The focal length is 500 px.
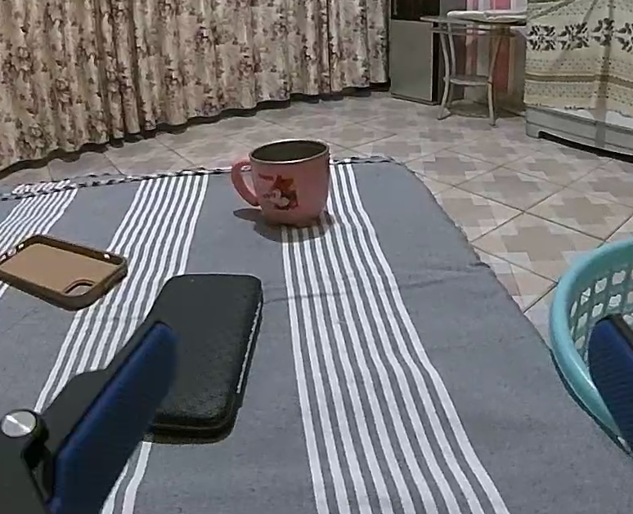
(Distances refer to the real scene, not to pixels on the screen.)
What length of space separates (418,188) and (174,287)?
30.1 cm

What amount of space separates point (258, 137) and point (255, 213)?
6.481 feet

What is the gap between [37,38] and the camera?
6.477 ft

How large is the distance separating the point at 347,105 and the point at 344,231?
101.15 inches

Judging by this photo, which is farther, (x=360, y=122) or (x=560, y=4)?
(x=360, y=122)

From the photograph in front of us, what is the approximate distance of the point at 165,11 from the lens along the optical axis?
2293mm

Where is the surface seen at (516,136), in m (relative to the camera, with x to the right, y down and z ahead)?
(0.955, -0.561, 2.229)

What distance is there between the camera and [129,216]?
1.755 ft

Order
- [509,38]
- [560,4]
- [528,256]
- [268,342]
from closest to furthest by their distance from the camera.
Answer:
1. [268,342]
2. [528,256]
3. [560,4]
4. [509,38]

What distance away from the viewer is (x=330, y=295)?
392 mm

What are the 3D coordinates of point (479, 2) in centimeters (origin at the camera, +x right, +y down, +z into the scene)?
(96.1, -150.7, 262.3)

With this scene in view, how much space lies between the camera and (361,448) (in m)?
0.257

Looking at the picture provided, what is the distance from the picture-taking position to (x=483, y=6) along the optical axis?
261.1 cm

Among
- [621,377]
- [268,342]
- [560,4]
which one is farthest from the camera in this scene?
[560,4]

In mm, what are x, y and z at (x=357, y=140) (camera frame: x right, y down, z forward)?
(191, -545, 2310)

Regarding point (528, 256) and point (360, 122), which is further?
point (360, 122)

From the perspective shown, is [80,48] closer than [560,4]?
No

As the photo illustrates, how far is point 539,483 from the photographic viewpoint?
0.710 feet

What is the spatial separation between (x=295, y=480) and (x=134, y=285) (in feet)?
0.794

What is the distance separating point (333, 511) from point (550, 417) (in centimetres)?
13.0

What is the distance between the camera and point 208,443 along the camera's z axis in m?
0.266

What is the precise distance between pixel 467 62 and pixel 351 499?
9.413 ft

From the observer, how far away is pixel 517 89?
249.6 cm
